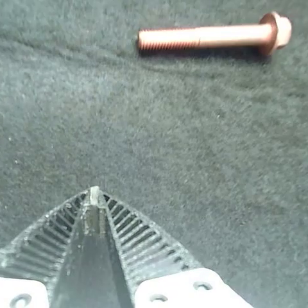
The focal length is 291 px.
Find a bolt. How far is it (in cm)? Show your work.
Position in the image: (213, 36)
Edges: (138, 52), (291, 31)
Size in the image = √((291 − 138)² + (52 − 31)²) = 154 px
Actual size ≈ 8.3 cm
Depth = focal length × actual size / size in the image = 291 × 8.3 / 154 = 15.7 cm
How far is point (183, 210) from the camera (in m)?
0.15
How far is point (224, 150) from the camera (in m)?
0.16
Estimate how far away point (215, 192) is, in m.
0.15
